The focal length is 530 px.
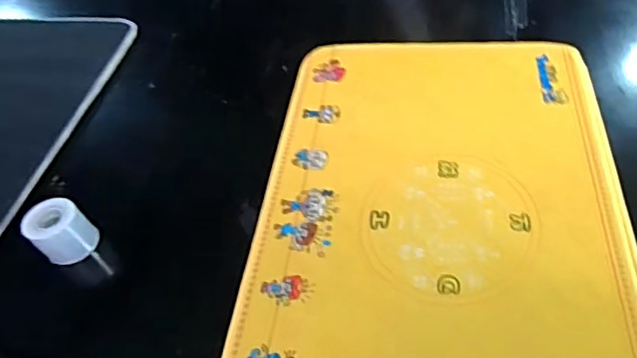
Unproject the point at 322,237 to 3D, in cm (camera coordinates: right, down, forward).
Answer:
(1.0, 8.0, 73.7)

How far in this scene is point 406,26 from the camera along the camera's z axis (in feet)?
4.616

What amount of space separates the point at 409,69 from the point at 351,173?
268 millimetres

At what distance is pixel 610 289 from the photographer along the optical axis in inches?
23.95

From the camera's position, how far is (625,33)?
39.98 inches

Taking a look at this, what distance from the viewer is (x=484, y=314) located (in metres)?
0.623

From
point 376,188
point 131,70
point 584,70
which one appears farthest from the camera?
point 131,70

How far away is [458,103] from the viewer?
0.869 m

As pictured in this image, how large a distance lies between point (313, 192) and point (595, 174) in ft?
1.368

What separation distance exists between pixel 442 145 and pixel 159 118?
1.631ft

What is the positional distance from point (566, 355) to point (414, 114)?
0.446m

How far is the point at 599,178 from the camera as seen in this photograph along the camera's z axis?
71.7 cm

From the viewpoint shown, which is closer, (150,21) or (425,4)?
(150,21)

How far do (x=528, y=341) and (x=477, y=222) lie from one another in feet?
0.578

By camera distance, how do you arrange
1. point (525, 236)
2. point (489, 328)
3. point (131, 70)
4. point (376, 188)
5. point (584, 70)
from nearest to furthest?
point (489, 328) < point (525, 236) < point (376, 188) < point (584, 70) < point (131, 70)

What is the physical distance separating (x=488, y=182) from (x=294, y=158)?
11.84 inches

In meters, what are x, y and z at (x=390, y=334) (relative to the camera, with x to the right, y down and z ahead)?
(0.089, 0.185, 0.629)

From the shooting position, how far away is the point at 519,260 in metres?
0.661

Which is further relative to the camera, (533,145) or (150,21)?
(150,21)

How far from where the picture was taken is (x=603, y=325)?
1.914 ft

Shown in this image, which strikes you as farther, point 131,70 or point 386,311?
point 131,70

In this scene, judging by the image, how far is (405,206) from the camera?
2.437ft

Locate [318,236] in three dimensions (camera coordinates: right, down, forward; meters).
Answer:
(0.004, 0.079, 0.739)
